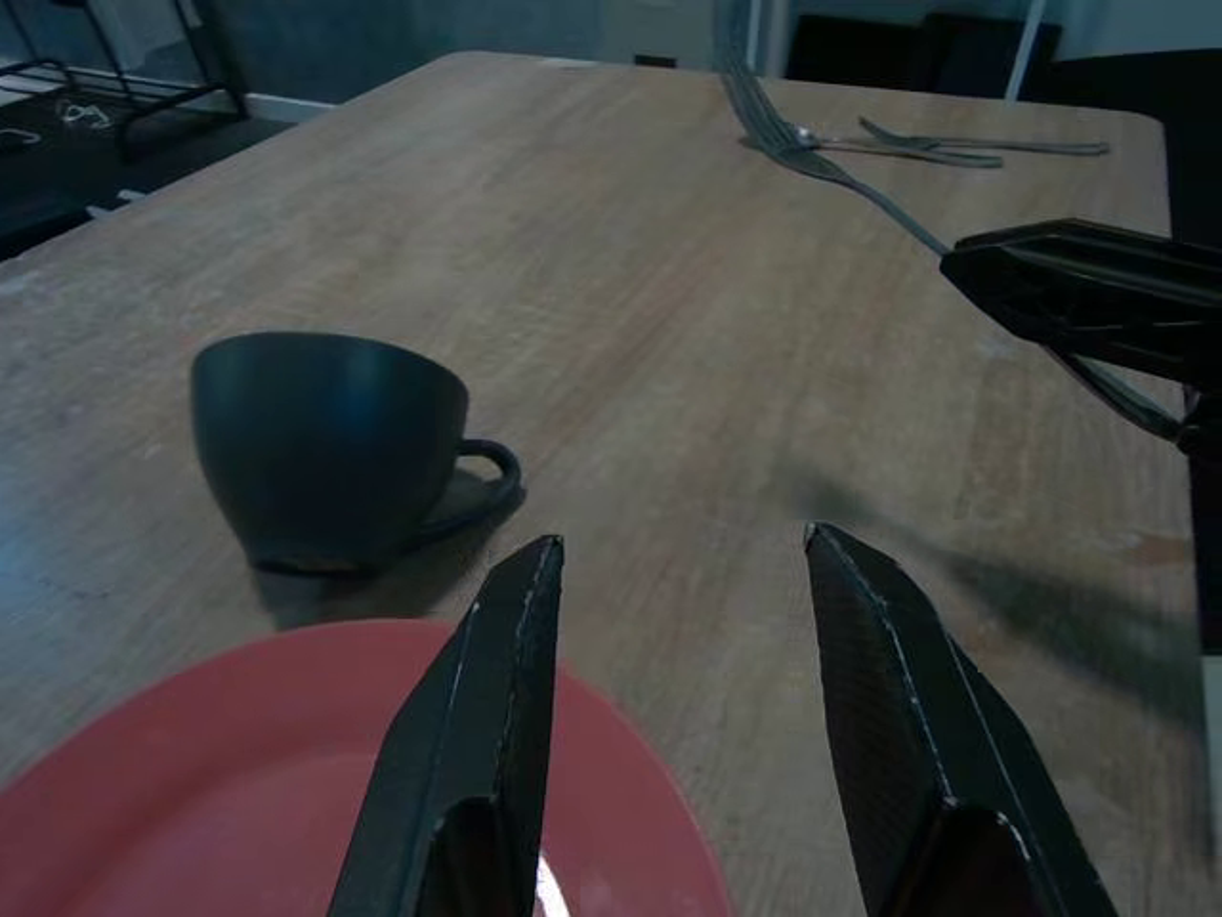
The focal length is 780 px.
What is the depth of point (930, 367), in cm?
35.5
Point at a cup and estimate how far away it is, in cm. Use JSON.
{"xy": [329, 434], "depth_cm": 23.3}
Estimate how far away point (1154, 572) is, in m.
0.27
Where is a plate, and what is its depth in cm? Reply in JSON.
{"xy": [210, 797], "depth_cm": 20.9}
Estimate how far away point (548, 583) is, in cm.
9.6
